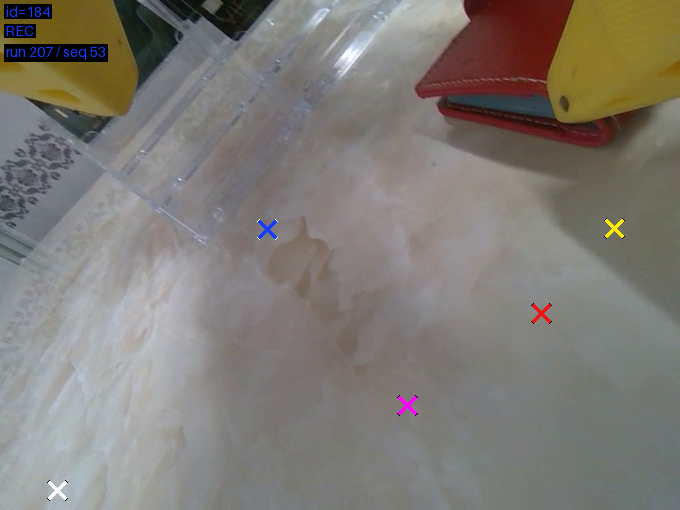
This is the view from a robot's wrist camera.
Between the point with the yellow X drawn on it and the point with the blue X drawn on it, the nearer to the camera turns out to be the point with the yellow X drawn on it.
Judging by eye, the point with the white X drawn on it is 0.184 metres from the camera.
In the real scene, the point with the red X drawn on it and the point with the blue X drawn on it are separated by 0.135 metres, point to point.
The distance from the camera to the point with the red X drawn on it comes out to 0.092 metres.
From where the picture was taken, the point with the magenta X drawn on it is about 0.100 metres away.
